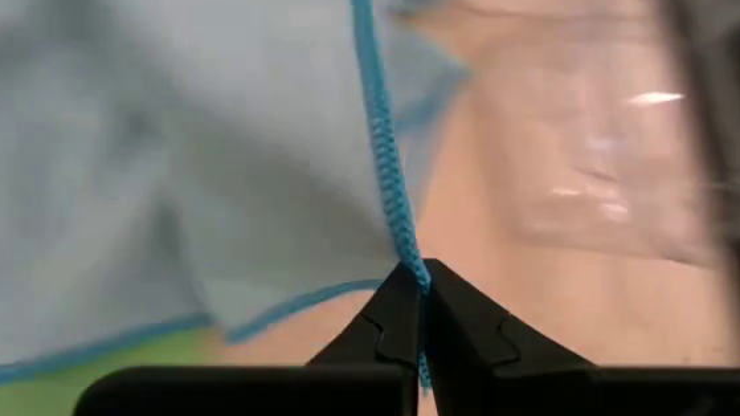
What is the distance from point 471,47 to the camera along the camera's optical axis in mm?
302

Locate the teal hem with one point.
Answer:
[397, 207]

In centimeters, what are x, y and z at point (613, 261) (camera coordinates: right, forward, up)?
(20.2, 35.0, -4.4)

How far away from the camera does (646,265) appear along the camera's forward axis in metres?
0.368

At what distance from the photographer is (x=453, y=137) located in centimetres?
28.9

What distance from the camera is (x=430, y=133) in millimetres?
281

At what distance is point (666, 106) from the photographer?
0.395m

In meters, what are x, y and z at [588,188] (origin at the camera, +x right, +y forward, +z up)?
(0.177, 0.343, 0.016)

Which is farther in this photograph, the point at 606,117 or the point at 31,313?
the point at 606,117

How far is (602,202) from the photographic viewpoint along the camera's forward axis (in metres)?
0.350

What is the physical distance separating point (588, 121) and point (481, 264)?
0.535 ft

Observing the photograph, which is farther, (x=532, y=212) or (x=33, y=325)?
(x=532, y=212)

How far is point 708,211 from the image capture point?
1.279 ft

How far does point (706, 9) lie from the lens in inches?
14.83

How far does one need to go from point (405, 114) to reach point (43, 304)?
207 mm

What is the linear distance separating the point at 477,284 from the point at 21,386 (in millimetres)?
242

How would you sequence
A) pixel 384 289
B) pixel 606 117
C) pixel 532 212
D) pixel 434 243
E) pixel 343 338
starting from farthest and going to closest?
pixel 606 117 → pixel 532 212 → pixel 434 243 → pixel 384 289 → pixel 343 338

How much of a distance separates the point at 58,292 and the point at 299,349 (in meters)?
0.116
